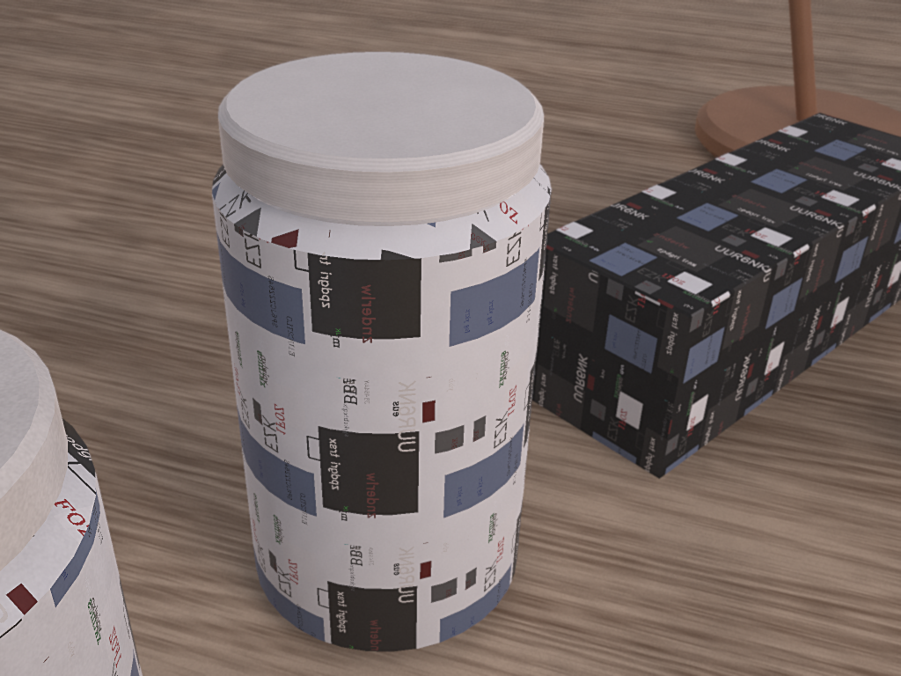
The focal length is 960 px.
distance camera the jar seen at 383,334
20.8 centimetres
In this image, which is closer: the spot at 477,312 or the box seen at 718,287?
The spot at 477,312
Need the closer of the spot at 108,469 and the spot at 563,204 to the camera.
The spot at 108,469
